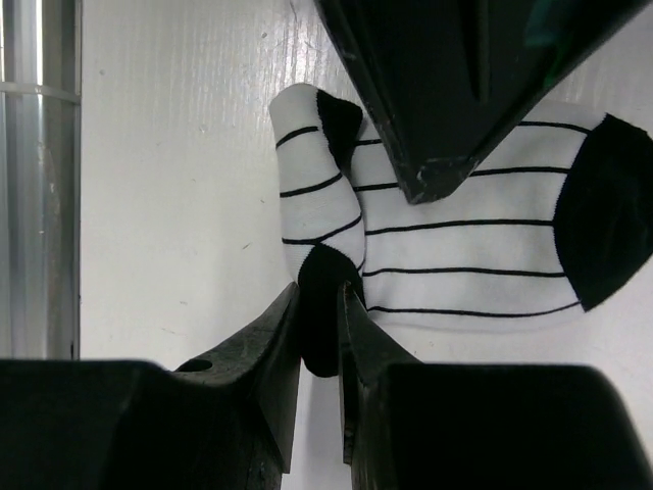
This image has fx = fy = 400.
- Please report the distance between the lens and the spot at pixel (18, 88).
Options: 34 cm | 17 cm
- 17 cm
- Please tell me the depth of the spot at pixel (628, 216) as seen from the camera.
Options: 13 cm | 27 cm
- 13 cm
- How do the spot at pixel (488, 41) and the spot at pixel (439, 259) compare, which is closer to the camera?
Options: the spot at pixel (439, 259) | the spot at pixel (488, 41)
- the spot at pixel (488, 41)
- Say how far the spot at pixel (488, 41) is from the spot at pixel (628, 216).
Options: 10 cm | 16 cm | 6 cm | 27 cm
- 10 cm
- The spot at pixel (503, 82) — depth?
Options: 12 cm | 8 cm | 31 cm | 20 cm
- 8 cm
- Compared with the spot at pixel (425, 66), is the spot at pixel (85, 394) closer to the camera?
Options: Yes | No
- Yes
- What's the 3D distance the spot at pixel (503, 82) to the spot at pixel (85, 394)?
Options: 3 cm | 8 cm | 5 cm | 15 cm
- 8 cm
